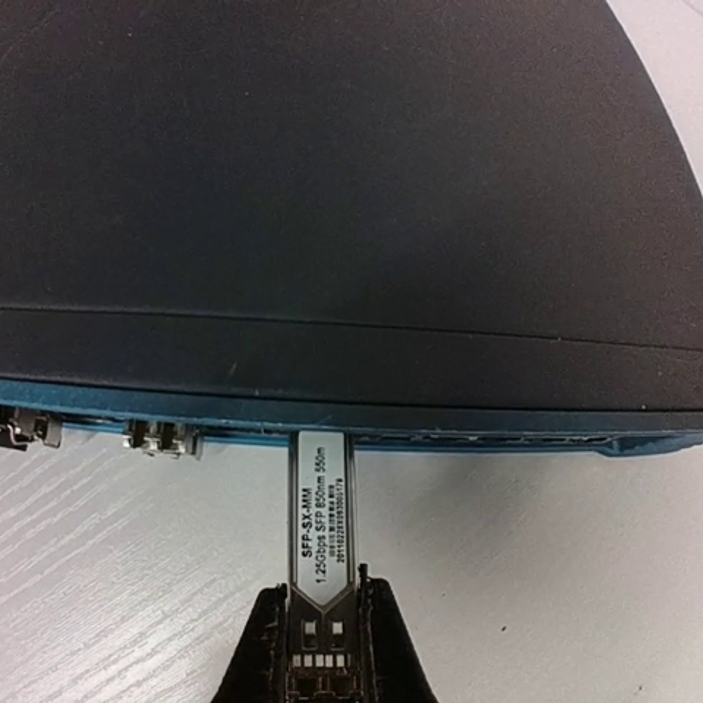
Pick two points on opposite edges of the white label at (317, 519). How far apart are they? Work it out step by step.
Real size ≈ 1.0 cm
Edges: (296, 520), (349, 519)
Apparent size = sqrt((349 - 296)^2 + (520 - 519)^2) = 53 px
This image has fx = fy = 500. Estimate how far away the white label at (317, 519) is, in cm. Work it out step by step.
Distance = focal length * real size / apparent size = 500 * 1.0 / 53 = 9.4 cm
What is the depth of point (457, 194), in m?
0.112
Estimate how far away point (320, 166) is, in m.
0.112
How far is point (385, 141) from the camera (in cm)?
11.6
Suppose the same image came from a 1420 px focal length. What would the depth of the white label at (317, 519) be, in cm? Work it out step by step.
Distance = focal length * real size / apparent size = 1420 * 1.0 / 53 = 26.8 cm
